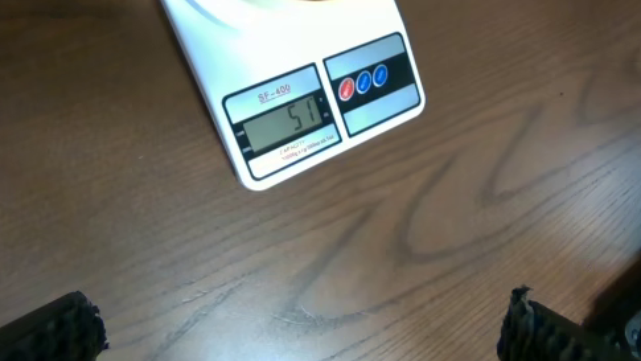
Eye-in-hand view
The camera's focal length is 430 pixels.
Q1. What's the depth to pixel <152, 78>? Round it. Use a full sentence.
A1. Pixel <152, 78> appears at a camera distance of 0.26 m.

Q2. Which has the larger distance to the camera, pixel <567, 1> or pixel <52, 220>? Use a full sentence.
A2. In this photo, of pixel <567, 1> and pixel <52, 220>, the more distant one is pixel <567, 1>.

Q3. What's the camera's distance to pixel <370, 236>? Round it. Use a full sentence.
A3. Pixel <370, 236> is at a depth of 0.31 m.

Q4. Under 0.1 m from the camera, pixel <161, 29>?
A4. Nope

Q5. Please compute the straight-line distance between pixel <567, 1> and pixel <226, 94>. Round it. Use a full sentence.
A5. The 3D distance between pixel <567, 1> and pixel <226, 94> comes to 0.35 m.

Q6. How long would a straight line from pixel <284, 167> to pixel <52, 220> be? Round it. Use a full sentence.
A6. Between pixel <284, 167> and pixel <52, 220>, the distance is 0.14 m.

